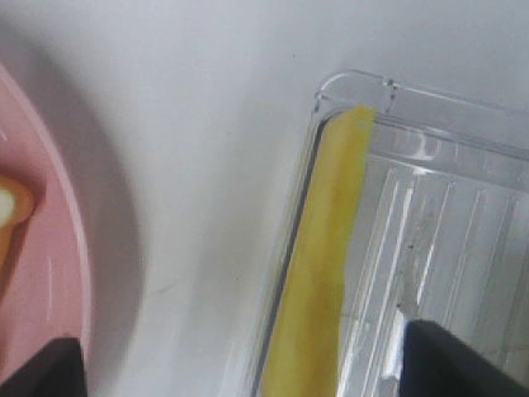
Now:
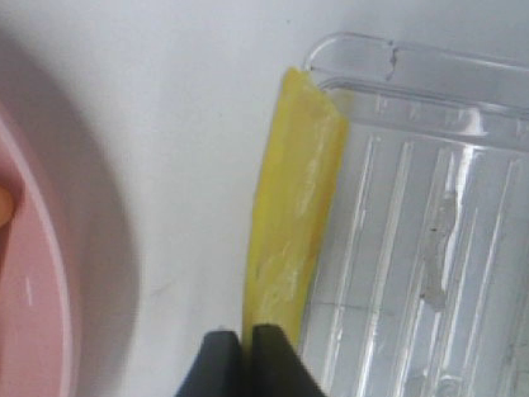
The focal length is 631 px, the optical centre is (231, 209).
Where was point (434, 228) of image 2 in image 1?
[411, 246]
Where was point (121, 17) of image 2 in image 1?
[145, 40]
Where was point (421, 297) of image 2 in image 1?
[397, 307]
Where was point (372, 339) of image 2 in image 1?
[352, 343]
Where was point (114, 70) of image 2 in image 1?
[135, 87]
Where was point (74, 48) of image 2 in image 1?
[100, 65]
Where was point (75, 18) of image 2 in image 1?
[103, 37]
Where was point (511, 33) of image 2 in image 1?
[484, 81]
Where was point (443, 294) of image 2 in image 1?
[416, 306]
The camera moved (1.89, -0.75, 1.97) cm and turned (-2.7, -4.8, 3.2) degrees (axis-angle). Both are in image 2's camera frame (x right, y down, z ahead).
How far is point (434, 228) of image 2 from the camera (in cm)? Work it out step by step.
In image 1: (411, 246)
Lens distortion: small
With the camera's turn undone = (411, 246) rotated by (2.7, 4.8, -3.2) degrees = (470, 205)
Disparity in x = 470 − 434 = 36 px
Pixels from centre = 470 − 231 = 239 px
Depth = (focal length × move right − pixels from centre × move ahead) / disparity = (631 × 1.89 − 239 × 1.97) / 36 = (1192.59 − 470.83) / 36 = 721.76 / 36 = 20.0 cm
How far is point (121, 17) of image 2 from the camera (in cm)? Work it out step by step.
In image 1: (145, 40)
Lens distortion: small
With the camera's turn undone = (145, 40) rotated by (2.7, 4.8, -3.2) degrees = (187, 13)
Disparity in x = 187 − 121 = 66 px
Pixels from centre = 187 − 231 = -44 px
Depth = (focal length × move right − pixels from centre × move ahead) / disparity = (631 × 1.89 − (-44) × 1.97) / 66 = (1192.59 − (-86.68)) / 66 = 1279.27 / 66 = 19.4 cm
